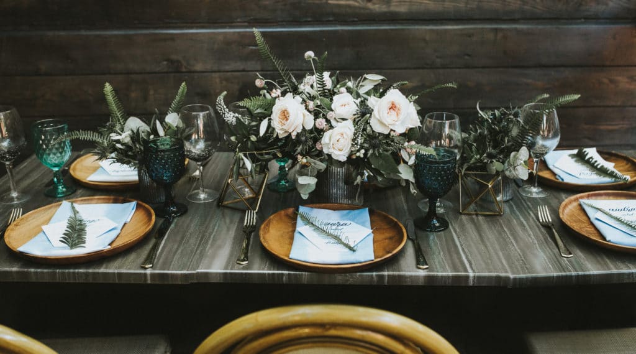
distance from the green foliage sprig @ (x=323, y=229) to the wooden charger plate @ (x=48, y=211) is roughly 0.64 meters
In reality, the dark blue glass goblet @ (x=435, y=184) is 0.08 meters wide.
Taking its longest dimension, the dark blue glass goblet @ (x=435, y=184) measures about 0.18 meters.
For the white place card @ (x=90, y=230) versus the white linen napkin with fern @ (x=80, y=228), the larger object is the white linen napkin with fern.
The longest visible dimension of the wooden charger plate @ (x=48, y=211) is 0.32 meters.
